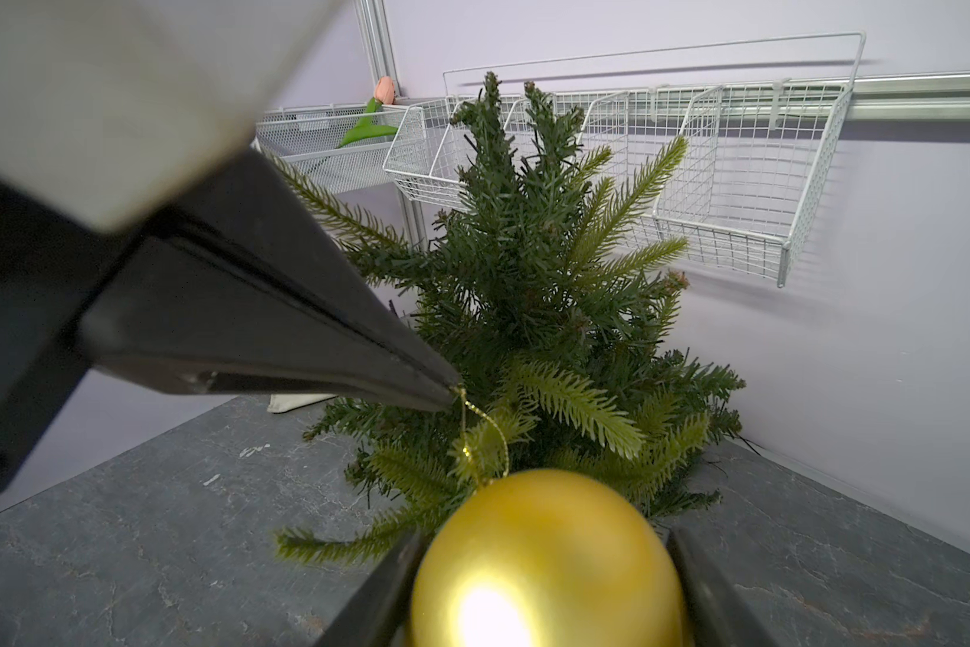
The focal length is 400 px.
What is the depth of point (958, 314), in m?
0.360
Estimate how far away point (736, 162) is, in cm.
43.1
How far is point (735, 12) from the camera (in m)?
0.383
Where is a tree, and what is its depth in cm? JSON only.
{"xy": [546, 310], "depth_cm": 22.9}
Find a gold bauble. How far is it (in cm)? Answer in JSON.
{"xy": [546, 595], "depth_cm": 6.7}
